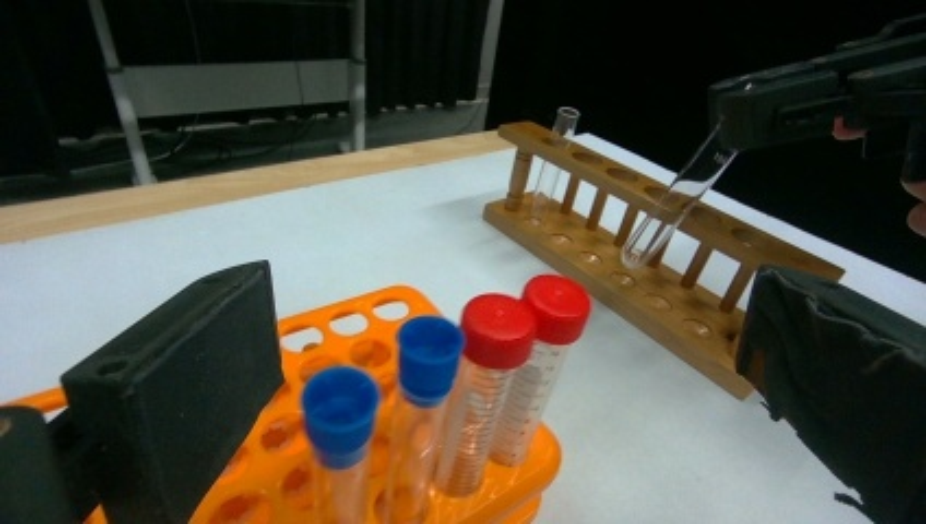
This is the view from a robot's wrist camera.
Which way should the wrist shift in the image, left or right, to go from hovering above the blue cap near (341, 389) to hovering above the test tube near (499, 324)?
a. left
b. right
b
To slide the test tube horizontally in the image until it touches the blue cap near (341, 389), which way does the test tube move, right or left?
a. right
b. left
b
Which way should the camera pan to push the wooden tube rack near (689, 317) further from the centre of the view, right or left?
a. right
b. left
b
